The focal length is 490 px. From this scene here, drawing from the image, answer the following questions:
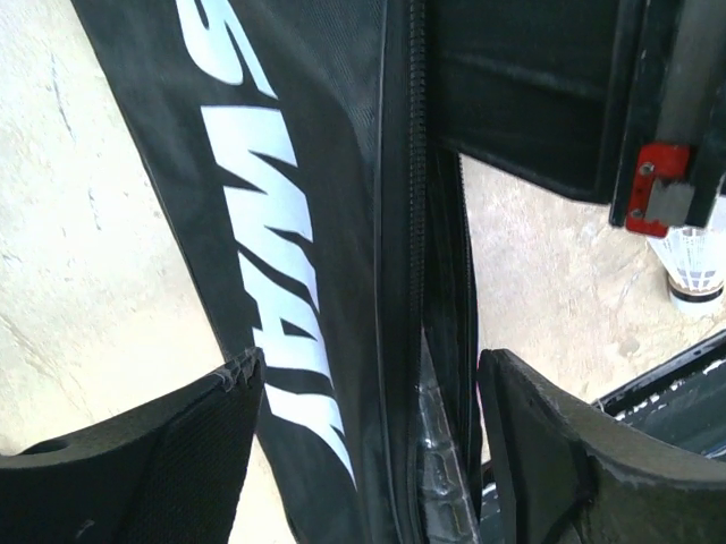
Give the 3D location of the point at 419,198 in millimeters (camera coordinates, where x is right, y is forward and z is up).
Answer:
(14, 118, 18)

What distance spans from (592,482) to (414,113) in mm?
84

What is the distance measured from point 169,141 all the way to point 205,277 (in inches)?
2.45

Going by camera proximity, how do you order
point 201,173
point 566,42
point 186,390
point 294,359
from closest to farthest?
point 566,42
point 186,390
point 201,173
point 294,359

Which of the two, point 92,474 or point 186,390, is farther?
point 186,390

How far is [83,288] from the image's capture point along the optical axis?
0.236m

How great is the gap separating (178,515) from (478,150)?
0.099 m

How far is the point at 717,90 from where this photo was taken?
0.217 ft

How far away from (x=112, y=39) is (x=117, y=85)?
0.017 metres

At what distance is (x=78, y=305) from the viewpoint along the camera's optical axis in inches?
9.38

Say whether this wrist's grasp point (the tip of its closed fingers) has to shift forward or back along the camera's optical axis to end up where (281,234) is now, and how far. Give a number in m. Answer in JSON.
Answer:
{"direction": "forward", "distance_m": 0.070}

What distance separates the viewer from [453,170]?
13.1 cm

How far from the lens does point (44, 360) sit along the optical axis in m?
0.245

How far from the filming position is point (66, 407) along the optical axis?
253mm

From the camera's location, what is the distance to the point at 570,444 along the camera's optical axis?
3.11 inches

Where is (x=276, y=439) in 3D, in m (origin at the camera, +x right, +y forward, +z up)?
(-0.045, 0.258, -0.087)

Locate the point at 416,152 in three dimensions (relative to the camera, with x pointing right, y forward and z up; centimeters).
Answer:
(1.3, 11.5, 2.8)

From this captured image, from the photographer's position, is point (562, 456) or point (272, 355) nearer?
point (562, 456)

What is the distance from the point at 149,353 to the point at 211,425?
0.535 ft

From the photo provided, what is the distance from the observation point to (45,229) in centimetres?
22.7

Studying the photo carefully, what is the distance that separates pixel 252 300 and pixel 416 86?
0.150 meters

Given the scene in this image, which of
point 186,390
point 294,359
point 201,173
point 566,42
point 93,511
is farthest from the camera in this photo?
point 294,359

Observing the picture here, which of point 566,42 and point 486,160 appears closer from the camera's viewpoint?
point 566,42

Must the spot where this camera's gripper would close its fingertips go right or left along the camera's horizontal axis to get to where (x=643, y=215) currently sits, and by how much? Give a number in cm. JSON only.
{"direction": "right", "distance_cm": 4.5}

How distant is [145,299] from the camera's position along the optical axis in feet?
0.789

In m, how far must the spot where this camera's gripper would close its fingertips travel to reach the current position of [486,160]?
0.067

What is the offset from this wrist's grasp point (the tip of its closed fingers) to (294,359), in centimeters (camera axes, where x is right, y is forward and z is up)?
(-3.9, 9.1, -1.6)
